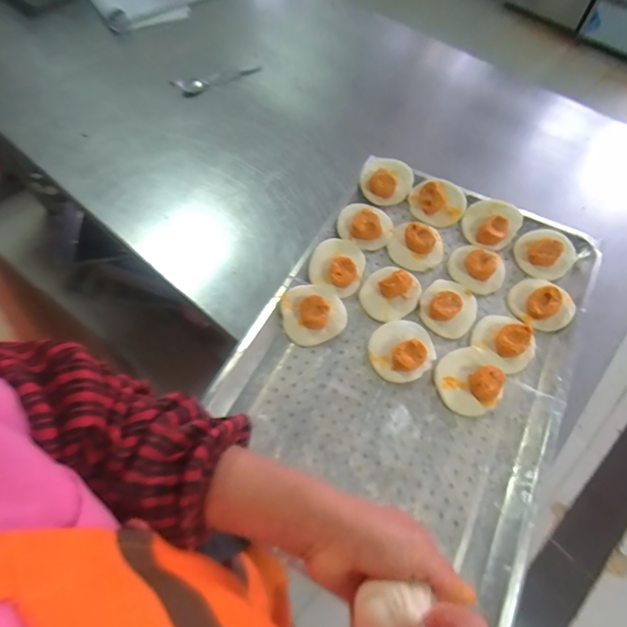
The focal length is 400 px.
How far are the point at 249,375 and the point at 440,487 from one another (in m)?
0.258

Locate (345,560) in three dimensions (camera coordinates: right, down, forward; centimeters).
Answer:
(1.9, 14.7, 23.8)

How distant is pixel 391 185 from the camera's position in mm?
640

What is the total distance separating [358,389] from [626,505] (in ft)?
3.391

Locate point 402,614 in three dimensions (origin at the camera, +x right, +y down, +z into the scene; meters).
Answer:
(0.049, 0.164, 0.218)

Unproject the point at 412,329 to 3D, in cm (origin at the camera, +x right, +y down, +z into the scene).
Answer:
(13.3, 2.1, 53.6)

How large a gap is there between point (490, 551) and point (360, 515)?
262 mm

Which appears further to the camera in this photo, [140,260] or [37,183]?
[37,183]

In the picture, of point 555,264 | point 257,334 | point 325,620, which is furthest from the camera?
point 325,620

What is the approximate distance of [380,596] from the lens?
0.743 ft

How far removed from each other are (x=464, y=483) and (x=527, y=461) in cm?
7.7

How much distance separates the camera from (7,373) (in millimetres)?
242

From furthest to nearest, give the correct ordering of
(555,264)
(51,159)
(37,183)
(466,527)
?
(37,183) > (51,159) > (555,264) > (466,527)

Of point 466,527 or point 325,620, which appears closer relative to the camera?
point 466,527

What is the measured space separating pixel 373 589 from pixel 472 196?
0.589 meters

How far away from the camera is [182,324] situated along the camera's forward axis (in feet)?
3.668

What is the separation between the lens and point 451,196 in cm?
63.5

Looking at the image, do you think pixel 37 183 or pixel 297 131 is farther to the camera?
pixel 37 183

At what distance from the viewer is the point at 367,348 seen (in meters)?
0.524

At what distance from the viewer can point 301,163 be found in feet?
2.336

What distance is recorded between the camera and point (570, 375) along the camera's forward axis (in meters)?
0.487

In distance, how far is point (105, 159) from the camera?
0.692 meters

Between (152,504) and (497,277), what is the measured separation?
51.0cm
